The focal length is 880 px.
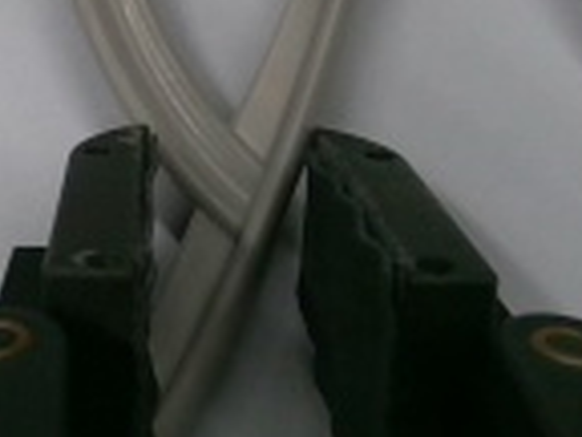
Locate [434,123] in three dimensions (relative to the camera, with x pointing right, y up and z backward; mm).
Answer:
(18, 12, -117)

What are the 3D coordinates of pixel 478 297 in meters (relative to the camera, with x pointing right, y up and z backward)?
(0.014, -0.006, -0.071)

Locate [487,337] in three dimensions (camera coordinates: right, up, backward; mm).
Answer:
(15, -9, -72)

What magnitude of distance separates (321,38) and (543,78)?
36 mm

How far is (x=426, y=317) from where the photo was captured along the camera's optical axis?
71mm

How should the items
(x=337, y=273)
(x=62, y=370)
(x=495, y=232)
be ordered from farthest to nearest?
(x=495, y=232) > (x=337, y=273) > (x=62, y=370)

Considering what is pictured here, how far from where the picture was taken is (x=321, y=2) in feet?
0.33

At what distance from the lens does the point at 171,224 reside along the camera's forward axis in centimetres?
9.6

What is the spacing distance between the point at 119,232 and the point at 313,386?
0.141 feet

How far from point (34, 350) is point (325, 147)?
40 mm

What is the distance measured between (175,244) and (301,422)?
0.03 m

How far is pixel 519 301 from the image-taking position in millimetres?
113

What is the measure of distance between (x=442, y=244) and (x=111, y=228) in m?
0.03

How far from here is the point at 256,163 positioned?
95mm

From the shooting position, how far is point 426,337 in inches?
2.81

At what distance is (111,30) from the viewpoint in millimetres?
95

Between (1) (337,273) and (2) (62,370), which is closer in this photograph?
(2) (62,370)

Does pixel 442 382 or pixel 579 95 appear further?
pixel 579 95

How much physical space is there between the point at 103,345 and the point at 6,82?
0.06m

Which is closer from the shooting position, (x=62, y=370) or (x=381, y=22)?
(x=62, y=370)

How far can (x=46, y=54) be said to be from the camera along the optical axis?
0.11 metres

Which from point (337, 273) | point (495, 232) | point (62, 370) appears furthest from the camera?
point (495, 232)

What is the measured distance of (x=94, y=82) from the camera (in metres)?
0.11
